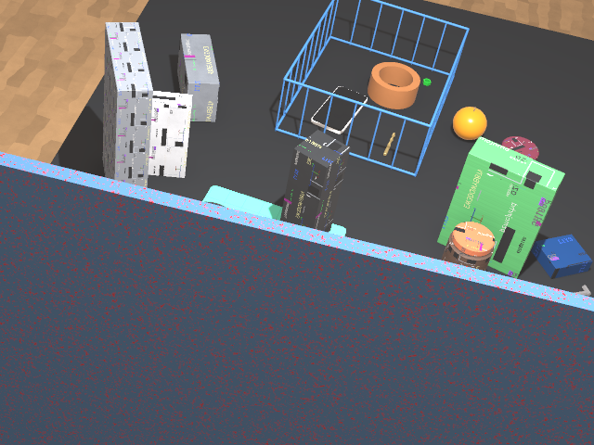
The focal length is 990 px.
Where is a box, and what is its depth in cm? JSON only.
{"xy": [561, 256], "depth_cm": 183.9}
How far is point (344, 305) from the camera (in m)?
1.106
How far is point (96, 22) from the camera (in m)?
3.351
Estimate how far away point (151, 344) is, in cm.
122.0
